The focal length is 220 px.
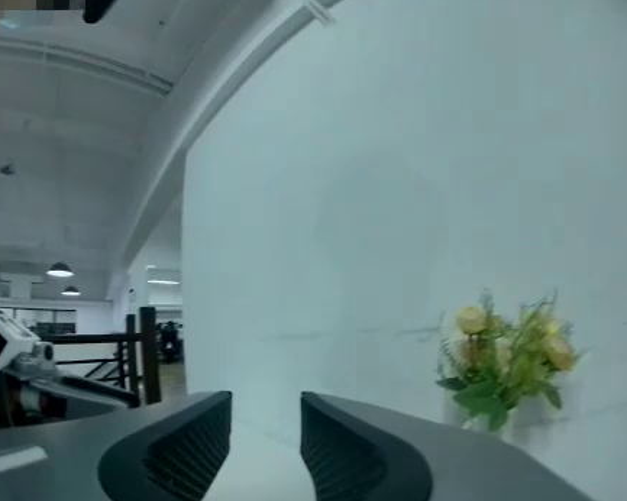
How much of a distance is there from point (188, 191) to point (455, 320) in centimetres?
120.4

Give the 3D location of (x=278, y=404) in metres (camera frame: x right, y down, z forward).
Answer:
(-0.075, 0.390, 0.467)

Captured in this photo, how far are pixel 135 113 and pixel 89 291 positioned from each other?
148.96 inches

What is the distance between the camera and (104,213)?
2.96 m

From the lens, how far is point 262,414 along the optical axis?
489 millimetres

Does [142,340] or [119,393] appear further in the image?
[142,340]

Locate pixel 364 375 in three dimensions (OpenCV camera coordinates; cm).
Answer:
(10.2, 22.7, 36.9)

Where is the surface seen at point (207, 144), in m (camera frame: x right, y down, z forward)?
(-0.501, -0.553, 0.985)

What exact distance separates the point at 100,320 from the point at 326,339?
5384 millimetres

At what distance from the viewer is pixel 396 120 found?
0.43m

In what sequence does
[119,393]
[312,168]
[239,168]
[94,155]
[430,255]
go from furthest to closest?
[94,155] → [239,168] → [312,168] → [430,255] → [119,393]

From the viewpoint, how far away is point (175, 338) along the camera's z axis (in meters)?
4.45

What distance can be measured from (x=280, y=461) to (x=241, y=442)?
14.1 centimetres

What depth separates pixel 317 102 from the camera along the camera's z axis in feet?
1.87

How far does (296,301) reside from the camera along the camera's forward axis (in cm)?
49.9

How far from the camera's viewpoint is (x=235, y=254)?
0.68 meters

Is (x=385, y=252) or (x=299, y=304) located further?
(x=299, y=304)

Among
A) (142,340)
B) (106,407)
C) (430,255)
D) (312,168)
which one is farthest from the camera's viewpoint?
(142,340)

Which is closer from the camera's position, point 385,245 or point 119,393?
point 119,393

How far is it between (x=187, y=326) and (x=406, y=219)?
939mm

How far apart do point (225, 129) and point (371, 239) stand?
0.85 meters

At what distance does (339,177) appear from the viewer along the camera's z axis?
489 millimetres

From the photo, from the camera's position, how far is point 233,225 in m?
0.71
